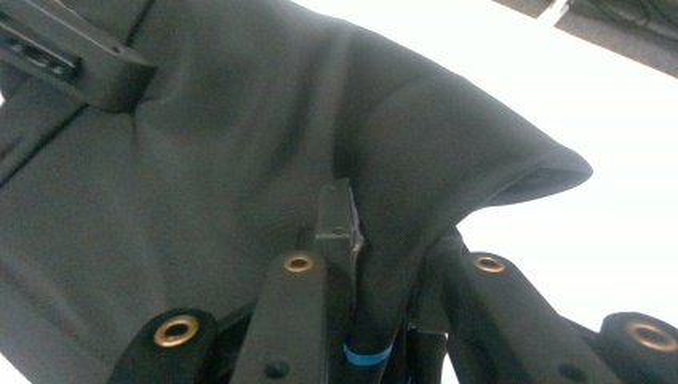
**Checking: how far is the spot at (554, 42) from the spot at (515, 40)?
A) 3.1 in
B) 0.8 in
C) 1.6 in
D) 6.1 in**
C)

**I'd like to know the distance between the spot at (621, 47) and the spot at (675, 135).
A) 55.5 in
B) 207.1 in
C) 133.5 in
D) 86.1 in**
A)

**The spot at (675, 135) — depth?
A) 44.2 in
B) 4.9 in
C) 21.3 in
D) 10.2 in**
D)

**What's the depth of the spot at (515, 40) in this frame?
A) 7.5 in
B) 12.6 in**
B)

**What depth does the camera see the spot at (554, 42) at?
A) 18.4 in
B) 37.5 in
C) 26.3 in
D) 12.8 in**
D)

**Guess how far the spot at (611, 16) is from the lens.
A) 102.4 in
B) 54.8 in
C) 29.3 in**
B)

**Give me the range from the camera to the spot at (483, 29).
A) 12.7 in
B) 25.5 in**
A)

